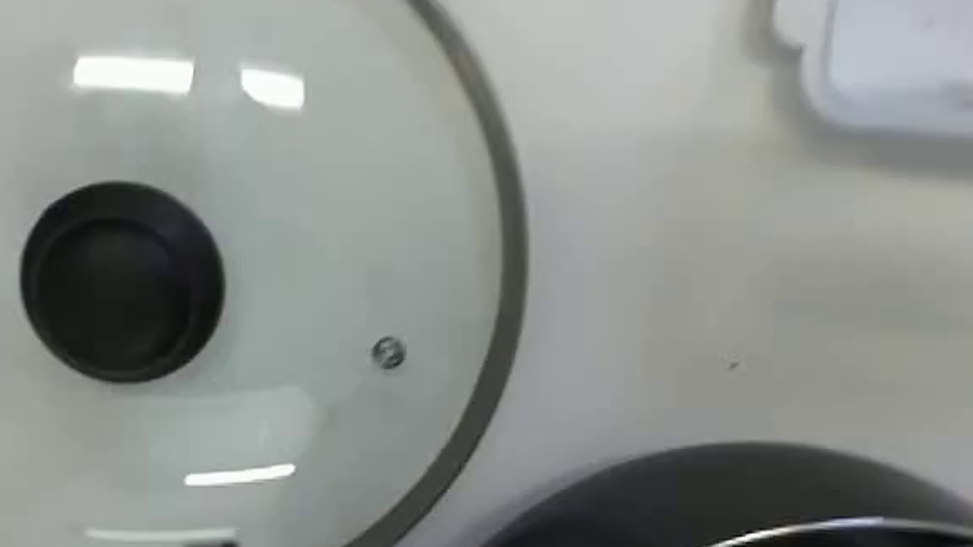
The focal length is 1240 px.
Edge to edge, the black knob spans 55 mm.
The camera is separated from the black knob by 335 mm.
